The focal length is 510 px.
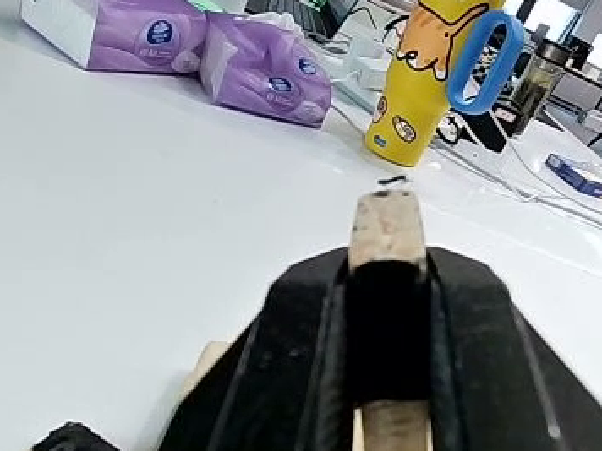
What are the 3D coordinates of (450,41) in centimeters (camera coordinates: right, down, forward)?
(14.7, -18.2, 48.7)

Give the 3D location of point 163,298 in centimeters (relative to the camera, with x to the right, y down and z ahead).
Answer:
(-6.3, 3.4, 25.4)

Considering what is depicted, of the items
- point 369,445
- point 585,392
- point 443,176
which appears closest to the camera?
point 585,392

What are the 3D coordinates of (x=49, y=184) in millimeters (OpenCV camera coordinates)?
(-133, -22, 302)

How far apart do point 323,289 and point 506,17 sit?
46.5cm

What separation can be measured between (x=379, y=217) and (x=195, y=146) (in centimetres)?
33.8

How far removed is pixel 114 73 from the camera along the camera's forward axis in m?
0.478

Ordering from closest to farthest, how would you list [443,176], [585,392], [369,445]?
[585,392]
[369,445]
[443,176]

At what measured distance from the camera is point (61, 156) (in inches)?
13.07

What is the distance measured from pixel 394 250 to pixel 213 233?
24.6cm

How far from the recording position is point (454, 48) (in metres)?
0.488

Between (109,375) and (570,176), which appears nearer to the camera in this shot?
(109,375)

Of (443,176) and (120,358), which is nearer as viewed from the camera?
(120,358)

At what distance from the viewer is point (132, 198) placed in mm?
319

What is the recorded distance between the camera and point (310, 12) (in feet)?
3.744

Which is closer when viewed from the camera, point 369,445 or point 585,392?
point 585,392

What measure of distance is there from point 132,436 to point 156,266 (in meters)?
0.099

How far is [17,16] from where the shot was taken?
50.7 centimetres

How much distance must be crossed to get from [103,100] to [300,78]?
18.8 centimetres

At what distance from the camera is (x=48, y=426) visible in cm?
18.6

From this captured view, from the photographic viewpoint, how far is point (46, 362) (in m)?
0.206

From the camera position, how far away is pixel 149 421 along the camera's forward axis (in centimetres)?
19.8
